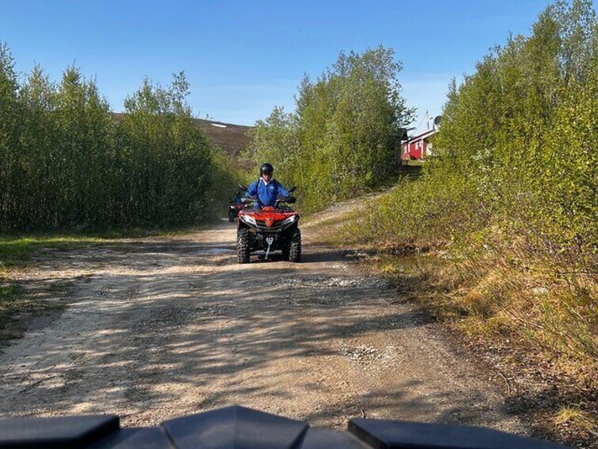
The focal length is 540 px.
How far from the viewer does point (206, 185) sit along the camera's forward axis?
92.0 feet

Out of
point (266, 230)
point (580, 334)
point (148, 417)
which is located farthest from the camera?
point (266, 230)

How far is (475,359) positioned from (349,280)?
3.98m

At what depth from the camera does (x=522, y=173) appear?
6.44 metres

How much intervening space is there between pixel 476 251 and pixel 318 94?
33746 mm

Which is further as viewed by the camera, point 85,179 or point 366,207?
point 85,179

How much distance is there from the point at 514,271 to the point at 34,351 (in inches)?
213

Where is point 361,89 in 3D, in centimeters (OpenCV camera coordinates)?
(371, -798, 3168)

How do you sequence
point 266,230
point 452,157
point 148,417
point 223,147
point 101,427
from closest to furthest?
point 101,427 → point 148,417 → point 266,230 → point 452,157 → point 223,147

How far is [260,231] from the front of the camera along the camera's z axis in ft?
34.2

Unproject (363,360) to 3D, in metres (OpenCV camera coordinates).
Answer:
(0.59, 1.24, 4.90)

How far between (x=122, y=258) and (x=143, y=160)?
43.7 ft

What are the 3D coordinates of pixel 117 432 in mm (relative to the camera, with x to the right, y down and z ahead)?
(-524, 599, 1541)

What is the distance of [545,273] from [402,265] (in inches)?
194

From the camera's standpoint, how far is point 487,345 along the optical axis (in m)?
5.42

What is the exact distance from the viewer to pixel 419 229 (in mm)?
12241

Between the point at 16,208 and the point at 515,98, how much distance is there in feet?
68.7

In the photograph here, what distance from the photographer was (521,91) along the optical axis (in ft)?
86.6

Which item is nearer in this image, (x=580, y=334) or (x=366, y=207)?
(x=580, y=334)

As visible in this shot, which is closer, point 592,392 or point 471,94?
point 592,392

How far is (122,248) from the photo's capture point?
15.2 meters

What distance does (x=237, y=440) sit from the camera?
1.35m

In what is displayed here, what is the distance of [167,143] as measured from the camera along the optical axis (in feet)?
85.4
